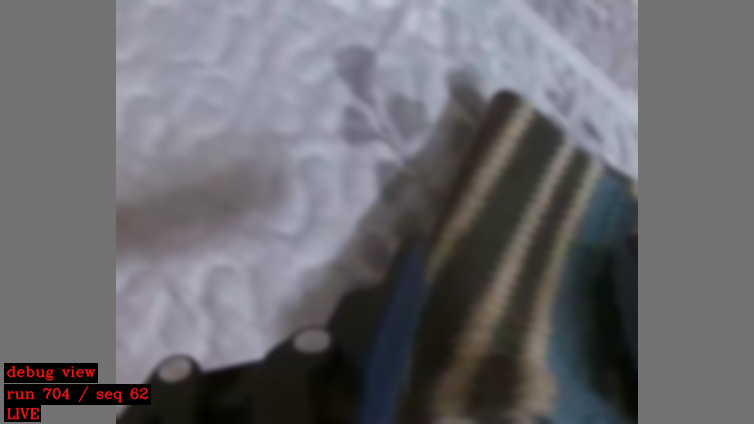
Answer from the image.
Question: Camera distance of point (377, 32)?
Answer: I'd estimate 9.2 in.

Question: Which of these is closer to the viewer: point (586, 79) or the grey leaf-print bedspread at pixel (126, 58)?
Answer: The grey leaf-print bedspread at pixel (126, 58), it seems.

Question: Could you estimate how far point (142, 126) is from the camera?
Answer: The camera is 6.8 in from point (142, 126).

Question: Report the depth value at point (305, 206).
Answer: I'd estimate 7.5 in.

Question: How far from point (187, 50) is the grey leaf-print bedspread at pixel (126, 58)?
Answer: About 1.1 in apart.

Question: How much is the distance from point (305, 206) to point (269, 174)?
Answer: approx 0.7 in

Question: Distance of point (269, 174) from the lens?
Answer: Looks like 7.5 in.

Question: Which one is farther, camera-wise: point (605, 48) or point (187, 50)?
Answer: Point (605, 48), I'd say.

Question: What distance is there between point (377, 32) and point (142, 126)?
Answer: Looks like 4.9 in.

